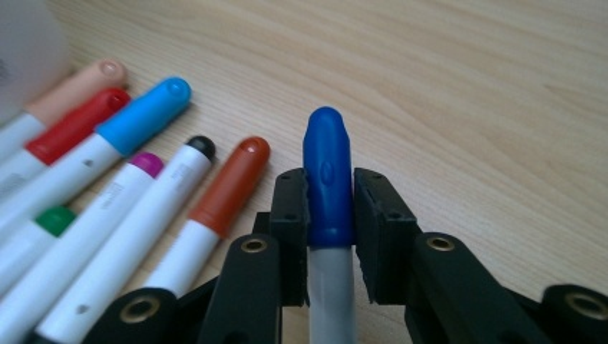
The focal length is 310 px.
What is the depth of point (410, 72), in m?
0.183
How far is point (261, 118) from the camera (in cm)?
16.3
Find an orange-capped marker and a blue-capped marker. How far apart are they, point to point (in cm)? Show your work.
Orange-capped marker: pixel (214, 212), depth ≈ 12.2 cm
Blue-capped marker: pixel (146, 115), depth ≈ 14.3 cm
Gap across the image ≈ 5.6 cm
Depth gap = 14.3 − 12.2 = 2.1 cm
Total distance = √(gap across the image² + depth gap²) = √(5.6² + 2.1²) = 6.0 cm
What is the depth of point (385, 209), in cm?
7.5
